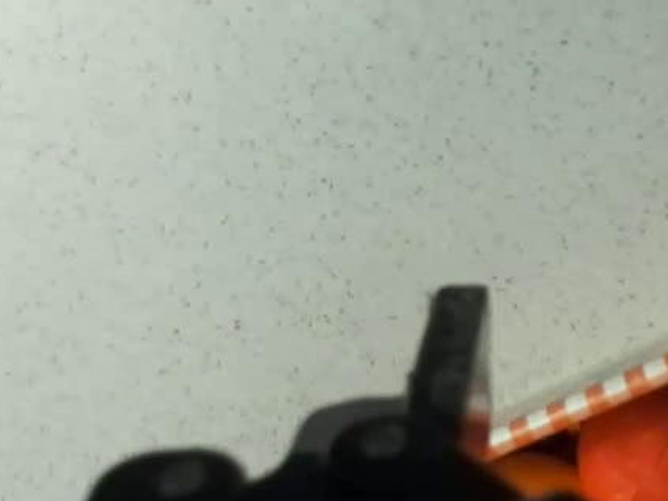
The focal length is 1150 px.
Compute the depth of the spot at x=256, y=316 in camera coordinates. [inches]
16.4 inches
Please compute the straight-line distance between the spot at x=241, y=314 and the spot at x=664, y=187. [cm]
15.7 centimeters
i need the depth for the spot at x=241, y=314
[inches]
16.5 inches
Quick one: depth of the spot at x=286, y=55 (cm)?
38.3 centimeters
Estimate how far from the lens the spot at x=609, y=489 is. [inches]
12.1 inches
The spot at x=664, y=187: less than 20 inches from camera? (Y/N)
Y
